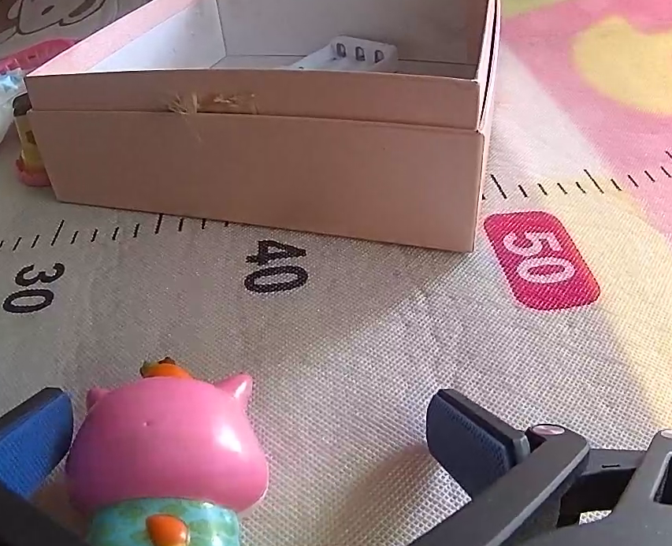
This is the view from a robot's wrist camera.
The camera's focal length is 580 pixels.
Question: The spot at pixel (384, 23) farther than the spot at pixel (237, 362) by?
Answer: 16.6 cm

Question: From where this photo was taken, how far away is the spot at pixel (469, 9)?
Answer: 33.2 cm

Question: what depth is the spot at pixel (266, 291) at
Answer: 21.0 cm

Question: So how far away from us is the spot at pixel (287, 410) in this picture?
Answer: 17.0 cm

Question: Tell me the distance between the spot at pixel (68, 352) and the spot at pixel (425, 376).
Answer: 12.2 cm

